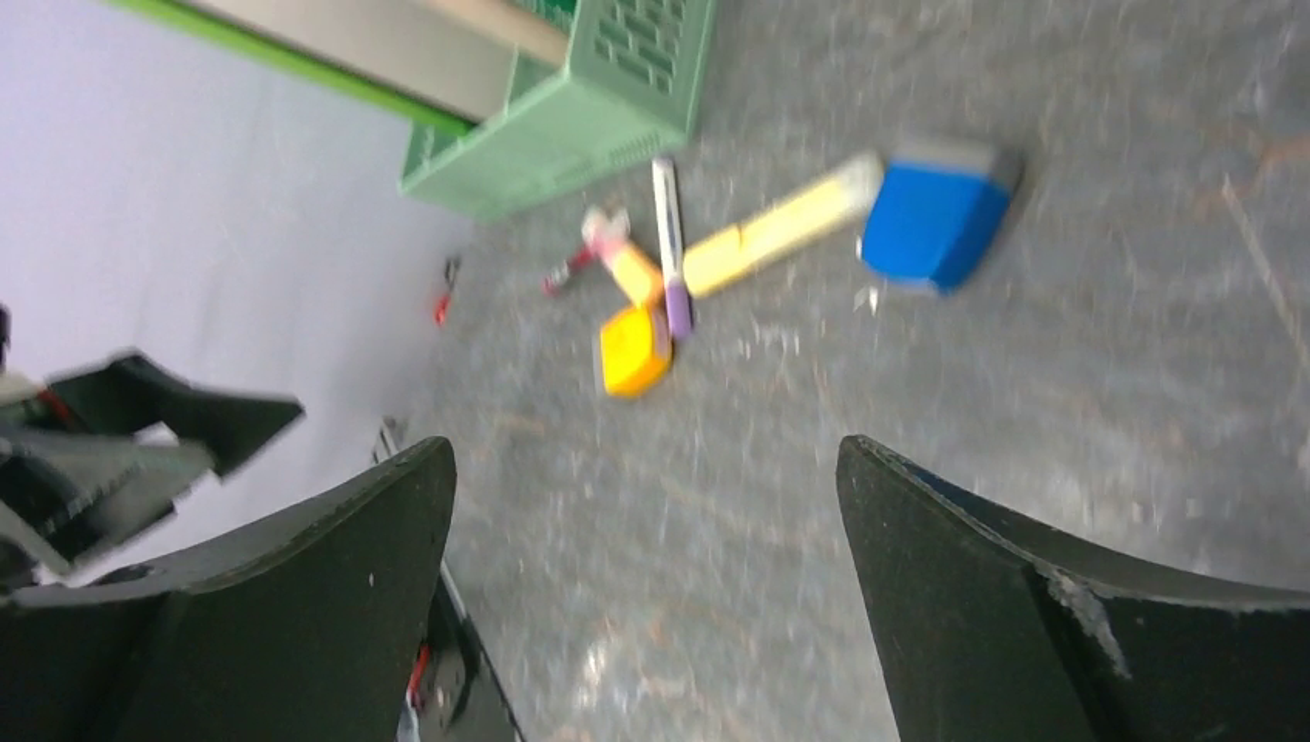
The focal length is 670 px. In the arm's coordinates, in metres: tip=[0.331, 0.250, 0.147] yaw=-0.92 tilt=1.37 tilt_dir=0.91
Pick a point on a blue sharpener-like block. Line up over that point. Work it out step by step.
Blue sharpener-like block: pixel (952, 178)
Where the gripper would land: (957, 510)
Error right in the picture ≈ 0.028 m
Error up in the picture ≈ 0.112 m
Picture right, in the arm's axes = (cos(yaw), sin(yaw)) = (cos(-0.92), sin(-0.92)) = (0.606, -0.796)
Picture up, in the arm's axes = (-sin(yaw), cos(yaw)) = (0.796, 0.606)
Move = error right × picture right + error up × picture up = 0.028 × (0.606, -0.796) + 0.112 × (0.796, 0.606) = (0.106, 0.046) m
New position = tip + move = (0.331, 0.250) + (0.106, 0.046) = (0.437, 0.296) m
Length of the move = √(0.106² + 0.046²) = 0.116 m
Lined up already (within 0.02 m)? 0.116 ≥ 0.02, so no
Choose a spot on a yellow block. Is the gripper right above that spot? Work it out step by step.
Yellow block: pixel (634, 347)
Where the gripper would land: (957, 510)
Error right in the picture ≈ -0.163 m
Error up in the picture ≈ 0.109 m
Picture right, in the arm's axes = (cos(yaw), sin(yaw)) = (cos(-0.92), sin(-0.92)) = (0.606, -0.796)
Picture up, in the arm's axes = (-sin(yaw), cos(yaw)) = (0.796, 0.606)
Move = error right × picture right + error up × picture up = -0.163 × (0.606, -0.796) + 0.109 × (0.796, 0.606) = (-0.012, 0.196) m
New position = tip + move = (0.331, 0.250) + (-0.012, 0.196) = (0.319, 0.446) m
Length of the move = √((-0.012)² + 0.196²) = 0.196 m
Lined up (within 0.02 m)? 0.196 ≥ 0.02, so no
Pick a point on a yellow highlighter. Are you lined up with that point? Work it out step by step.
Yellow highlighter: pixel (834, 200)
Where the gripper would land: (957, 510)
Error right in the picture ≈ -0.025 m
Error up in the picture ≈ 0.135 m
Picture right, in the arm's axes = (cos(yaw), sin(yaw)) = (cos(-0.92), sin(-0.92)) = (0.606, -0.796)
Picture up, in the arm's axes = (-sin(yaw), cos(yaw)) = (0.796, 0.606)
Move = error right × picture right + error up × picture up = -0.025 × (0.606, -0.796) + 0.135 × (0.796, 0.606) = (0.092, 0.102) m
New position = tip + move = (0.331, 0.250) + (0.092, 0.102) = (0.423, 0.352) m
Length of the move = √(0.092² + 0.102²) = 0.137 m
Lined up (within 0.02 m)? 0.137 ≥ 0.02, so no
